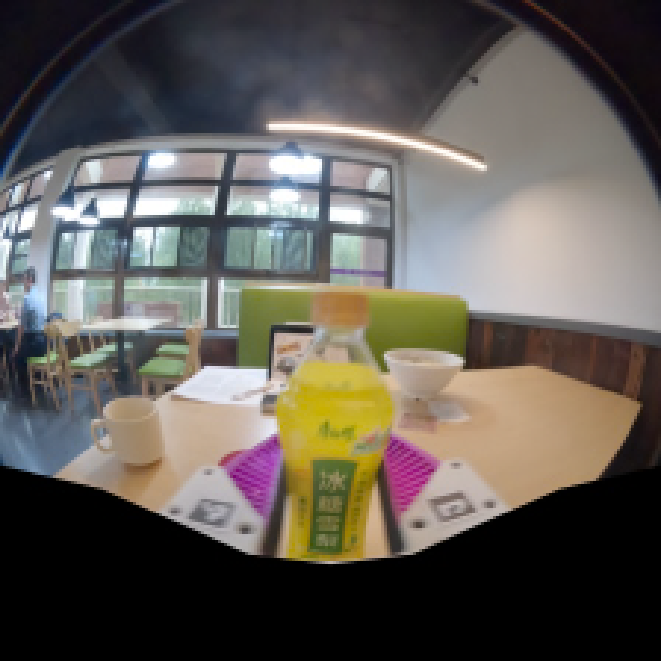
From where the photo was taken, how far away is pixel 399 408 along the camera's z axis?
52.4cm

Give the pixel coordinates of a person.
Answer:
(30, 311)

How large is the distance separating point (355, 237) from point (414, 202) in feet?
3.072

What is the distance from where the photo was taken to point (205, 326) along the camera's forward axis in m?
2.998

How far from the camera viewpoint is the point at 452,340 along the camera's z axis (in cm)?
145.2

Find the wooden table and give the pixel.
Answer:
[547,414]

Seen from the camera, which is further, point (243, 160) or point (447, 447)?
point (243, 160)

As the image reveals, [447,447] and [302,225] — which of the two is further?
[302,225]

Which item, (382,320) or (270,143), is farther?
(270,143)

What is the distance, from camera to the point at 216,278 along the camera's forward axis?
2960mm

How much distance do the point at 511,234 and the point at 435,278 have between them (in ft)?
3.667

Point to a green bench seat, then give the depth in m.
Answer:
[429, 317], 1.431 m

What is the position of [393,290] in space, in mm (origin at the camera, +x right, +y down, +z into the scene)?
(357, -222, 1452)

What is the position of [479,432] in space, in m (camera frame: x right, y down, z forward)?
(0.271, 0.190, 0.389)

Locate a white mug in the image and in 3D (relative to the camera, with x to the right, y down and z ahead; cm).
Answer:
[131,432], at (-23.9, 12.3, 21.4)

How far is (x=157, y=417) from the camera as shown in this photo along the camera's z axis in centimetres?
25.9

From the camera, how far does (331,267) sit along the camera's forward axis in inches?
128.98

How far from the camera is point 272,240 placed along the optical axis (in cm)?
307.7

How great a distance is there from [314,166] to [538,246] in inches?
117.63

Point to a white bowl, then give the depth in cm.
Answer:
(423, 373), 52.0 cm

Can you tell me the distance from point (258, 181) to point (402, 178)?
6.379 ft

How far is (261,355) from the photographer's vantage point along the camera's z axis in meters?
1.288
